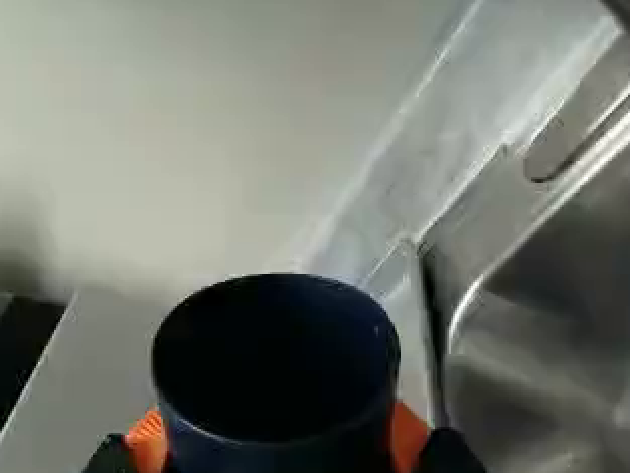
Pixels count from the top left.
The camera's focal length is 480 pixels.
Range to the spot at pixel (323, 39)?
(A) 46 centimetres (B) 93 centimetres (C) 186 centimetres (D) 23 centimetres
(A) 46 centimetres

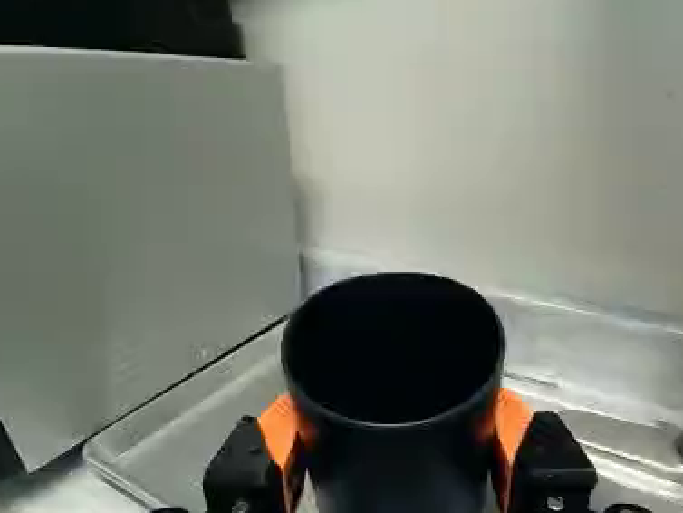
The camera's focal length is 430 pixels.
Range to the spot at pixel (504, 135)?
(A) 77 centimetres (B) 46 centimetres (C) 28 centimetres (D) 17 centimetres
(B) 46 centimetres

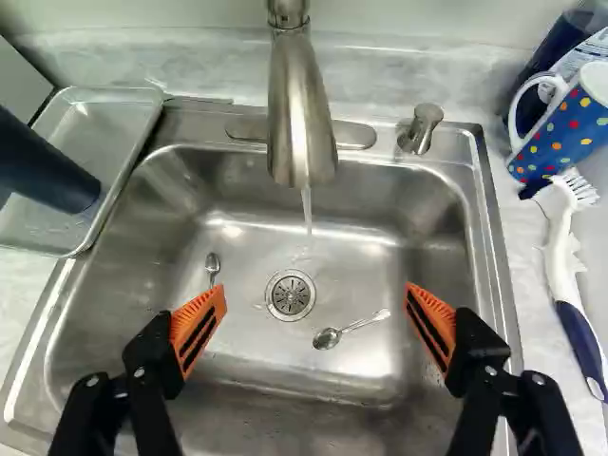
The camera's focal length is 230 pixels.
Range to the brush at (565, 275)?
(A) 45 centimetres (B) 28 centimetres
(B) 28 centimetres

